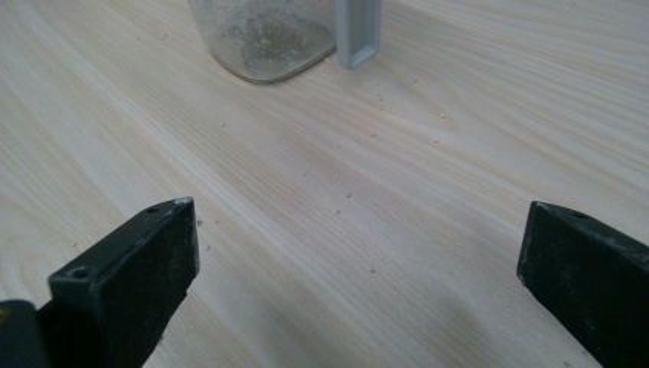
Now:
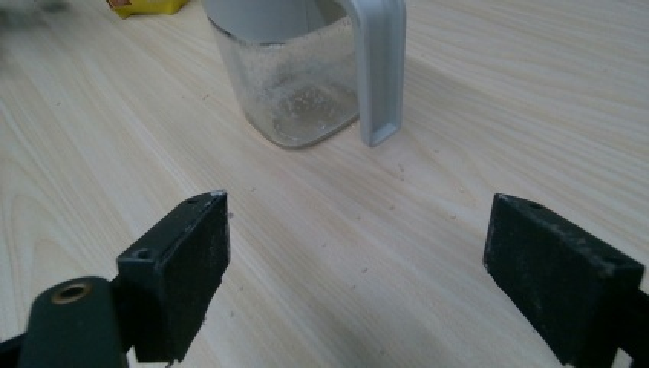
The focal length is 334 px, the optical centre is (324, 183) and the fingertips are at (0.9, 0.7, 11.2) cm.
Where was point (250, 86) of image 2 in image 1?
[214, 24]
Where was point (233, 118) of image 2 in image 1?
[197, 58]
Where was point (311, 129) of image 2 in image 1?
[283, 62]
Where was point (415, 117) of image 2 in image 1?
[390, 49]
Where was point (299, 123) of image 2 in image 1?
[269, 56]
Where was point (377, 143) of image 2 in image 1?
[355, 65]
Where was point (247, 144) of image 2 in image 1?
[213, 82]
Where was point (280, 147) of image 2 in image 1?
[250, 83]
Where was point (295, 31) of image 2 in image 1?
out of view
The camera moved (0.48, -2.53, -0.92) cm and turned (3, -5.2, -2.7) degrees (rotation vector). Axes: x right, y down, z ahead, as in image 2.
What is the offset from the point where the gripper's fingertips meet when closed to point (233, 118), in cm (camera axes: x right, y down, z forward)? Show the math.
Same point in image 1: (197, 58)
Lens distortion: small
With the camera's turn undone = (197, 58) rotated by (-3, 5.2, 2.7) degrees = (238, 76)
Parallax in y = 76 - 118 = -42 px
Pixels from centre = 76 - 183 = -107 px
Depth = (focal length * move down - pixels from centre * move ahead) / parallax = (334 * (-2.53) - (-107) * (-0.92)) / (-42) = (-845.02 - 98.44) / (-42) = -943.46 / (-42) = 22.5 cm
Right of the camera = (x - centre x) * depth / focal length = (233 - 324) * 22.5 / 334 = -6.1 cm
Down from the camera = (y - centre y) * depth / focal length = (118 - 183) * 22.5 / 334 = -4.4 cm
From the fingertips = (right, down, depth) - fingertips = (-6.1, -4.4, 22.5) - (0.9, 0.7, 11.2) = (-7.0, -5.1, 11.3) cm
Would the fingertips close on that exact spot? no
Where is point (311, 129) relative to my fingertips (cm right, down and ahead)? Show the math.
Same point in image 1: (283, 62)
Lens distortion: small
With the camera's turn undone = (283, 62) rotated by (-3, 5.2, 2.7) degrees = (319, 81)
Parallax in y = 81 - 129 = -48 px
Pixels from centre = 81 - 183 = -102 px
Depth = (focal length * move down - pixels from centre * move ahead) / parallax = (334 * (-2.53) - (-102) * (-0.92)) / (-48) = (-845.02 - 93.84) / (-48) = -938.86 / (-48) = 19.6 cm
Right of the camera = (x - centre x) * depth / focal length = (311 - 324) * 19.6 / 334 = -0.8 cm
Down from the camera = (y - centre y) * depth / focal length = (129 - 183) * 19.6 / 334 = -3.2 cm
From the fingertips = (right, down, depth) - fingertips = (-0.8, -3.2, 19.6) - (0.9, 0.7, 11.2) = (-1.7, -3.9, 8.4) cm
Would the fingertips close on that exact spot? no
